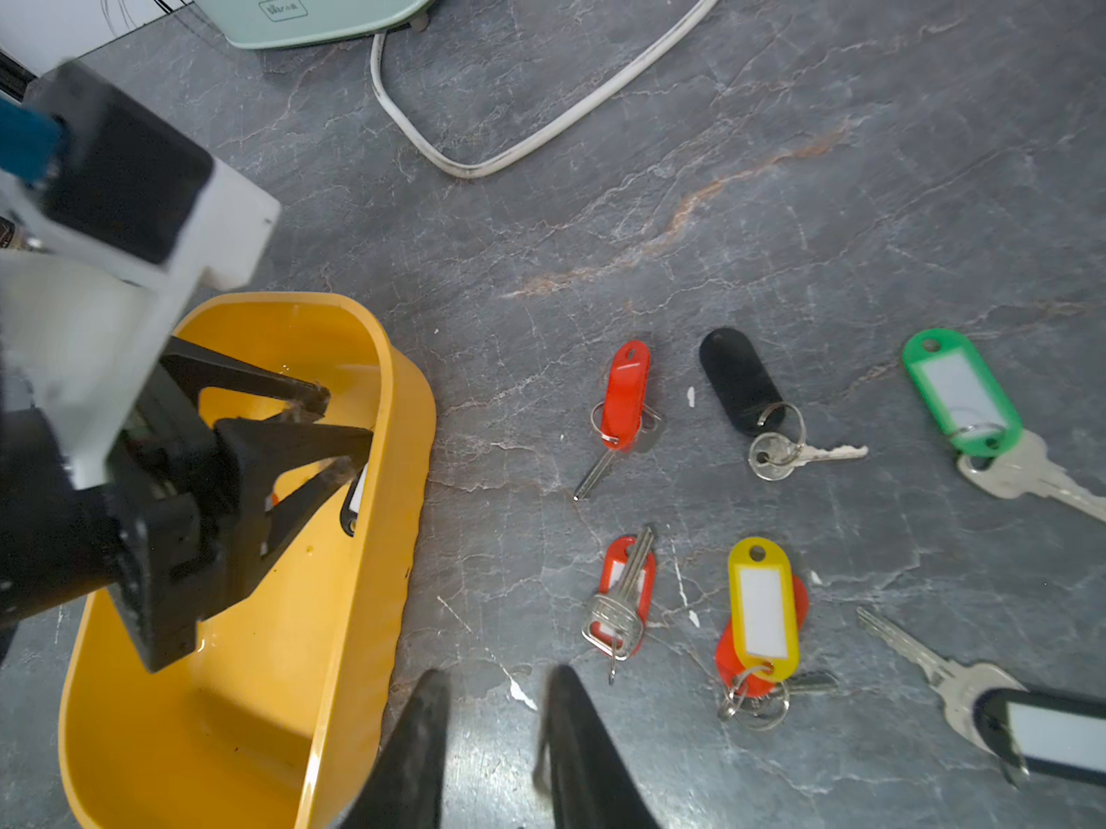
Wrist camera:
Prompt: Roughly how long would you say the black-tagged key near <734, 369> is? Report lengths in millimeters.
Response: 48

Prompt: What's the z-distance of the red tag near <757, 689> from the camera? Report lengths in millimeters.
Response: 178

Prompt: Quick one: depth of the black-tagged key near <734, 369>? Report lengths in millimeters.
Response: 206

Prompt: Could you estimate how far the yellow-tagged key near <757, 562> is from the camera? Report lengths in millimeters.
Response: 186

